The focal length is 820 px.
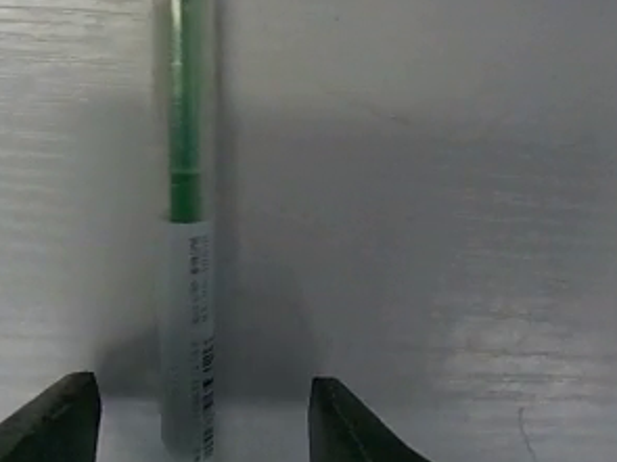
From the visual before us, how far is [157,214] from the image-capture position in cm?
13.9

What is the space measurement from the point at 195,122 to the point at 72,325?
4.4 centimetres

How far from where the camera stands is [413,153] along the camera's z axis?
139 mm

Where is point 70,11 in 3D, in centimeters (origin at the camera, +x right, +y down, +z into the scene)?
(-3.8, -3.4, 12.8)

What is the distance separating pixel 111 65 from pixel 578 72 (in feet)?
0.244

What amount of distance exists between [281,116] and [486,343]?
0.055 meters

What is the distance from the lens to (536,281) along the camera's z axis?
0.147m

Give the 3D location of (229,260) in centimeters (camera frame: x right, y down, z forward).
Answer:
(-1.4, 0.5, 14.2)

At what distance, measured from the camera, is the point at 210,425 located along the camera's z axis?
0.148 meters

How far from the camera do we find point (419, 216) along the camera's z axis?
142 millimetres

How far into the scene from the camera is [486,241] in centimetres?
14.4

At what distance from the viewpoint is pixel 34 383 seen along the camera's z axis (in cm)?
14.7

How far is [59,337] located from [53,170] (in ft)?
0.102

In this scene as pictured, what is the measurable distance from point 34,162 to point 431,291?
0.236ft

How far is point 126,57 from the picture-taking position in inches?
5.15

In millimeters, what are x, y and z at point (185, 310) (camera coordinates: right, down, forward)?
(-21, 14, 140)

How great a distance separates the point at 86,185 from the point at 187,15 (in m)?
0.033

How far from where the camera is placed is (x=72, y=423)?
0.409 feet
